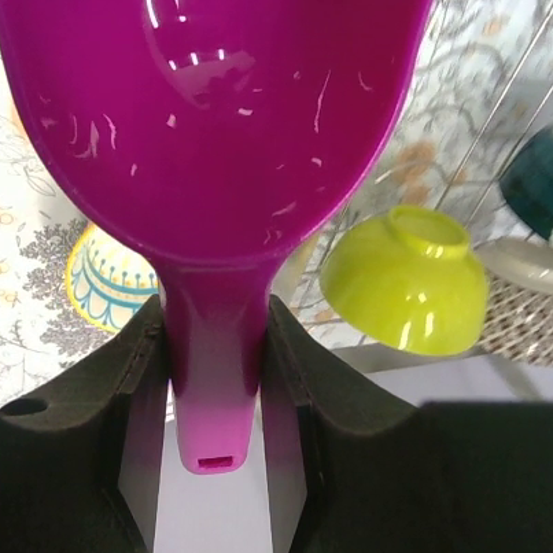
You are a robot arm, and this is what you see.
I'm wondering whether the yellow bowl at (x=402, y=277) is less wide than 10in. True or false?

True

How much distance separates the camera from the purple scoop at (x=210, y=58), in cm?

8.5cm, roughly.

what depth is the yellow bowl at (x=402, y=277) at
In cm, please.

About 31.9cm from the camera.

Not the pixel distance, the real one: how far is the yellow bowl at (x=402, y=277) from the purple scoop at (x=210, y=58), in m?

Just about 0.264m.

